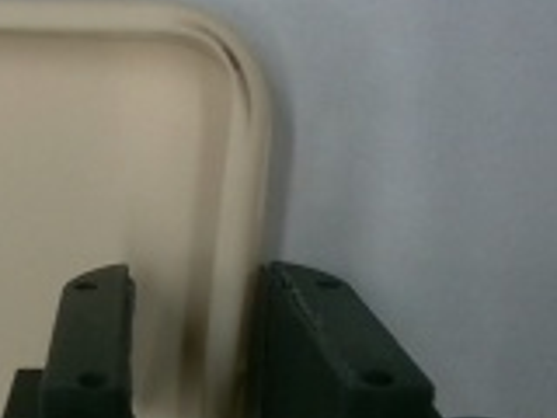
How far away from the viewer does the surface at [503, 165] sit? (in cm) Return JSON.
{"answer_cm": 11.0}
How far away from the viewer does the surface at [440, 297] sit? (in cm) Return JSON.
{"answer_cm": 11.2}
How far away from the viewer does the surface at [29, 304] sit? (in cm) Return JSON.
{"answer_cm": 11.4}
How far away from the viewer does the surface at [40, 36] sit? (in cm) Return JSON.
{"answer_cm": 11.0}
